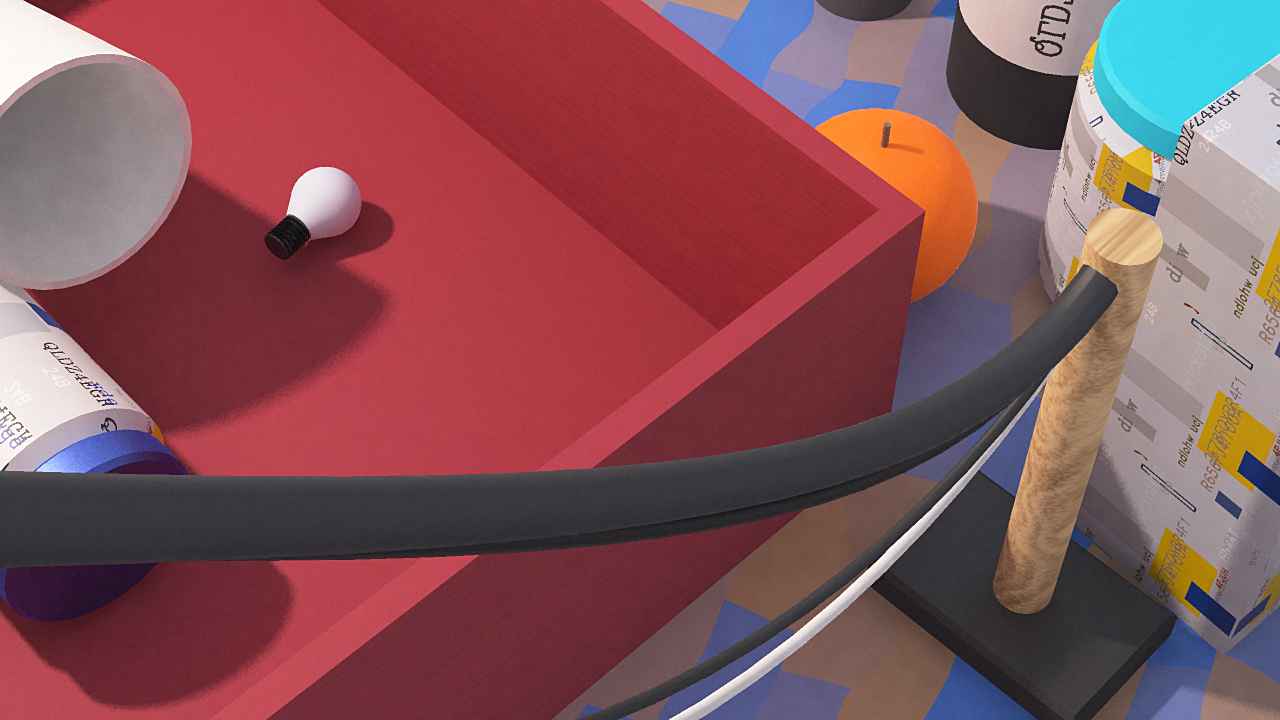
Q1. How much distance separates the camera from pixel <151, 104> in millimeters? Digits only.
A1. 704

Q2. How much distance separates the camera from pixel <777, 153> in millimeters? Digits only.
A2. 647

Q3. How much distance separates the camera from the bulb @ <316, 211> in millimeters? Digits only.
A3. 748

